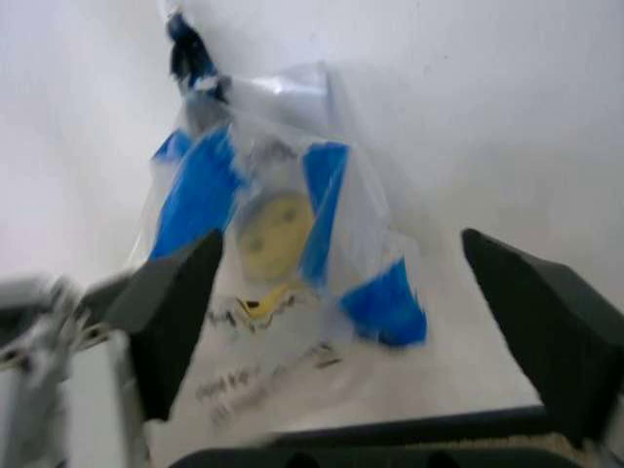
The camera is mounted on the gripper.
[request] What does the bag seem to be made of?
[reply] Thin, clear plastic
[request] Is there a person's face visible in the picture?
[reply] No, there is no person's face in view.
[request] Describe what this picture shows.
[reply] A blurry view past dark gripper fingers shows a clear plastic bag with blue parts and something yellow inside, lying on a pale surface.
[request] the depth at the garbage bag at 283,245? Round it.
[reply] Close to 17in.
